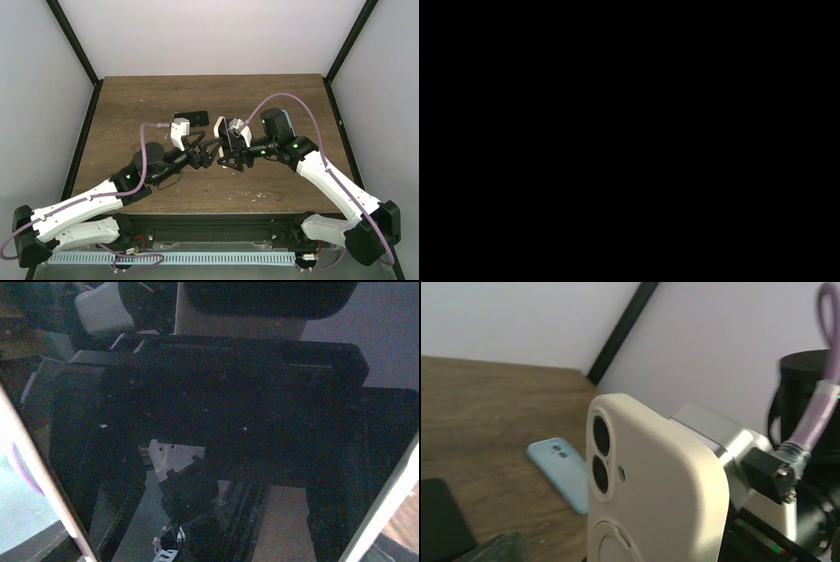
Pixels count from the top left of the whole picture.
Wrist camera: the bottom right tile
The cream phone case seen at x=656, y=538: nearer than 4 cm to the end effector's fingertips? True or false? True
